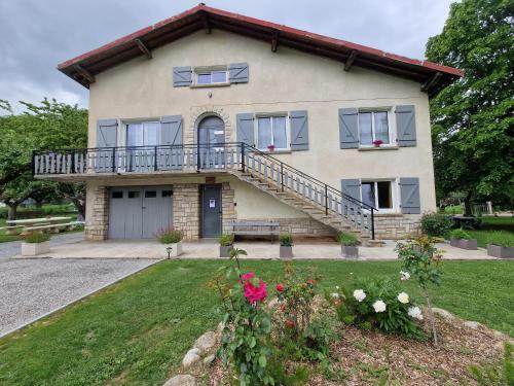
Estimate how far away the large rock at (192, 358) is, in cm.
230.6
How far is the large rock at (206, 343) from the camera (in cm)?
258.2
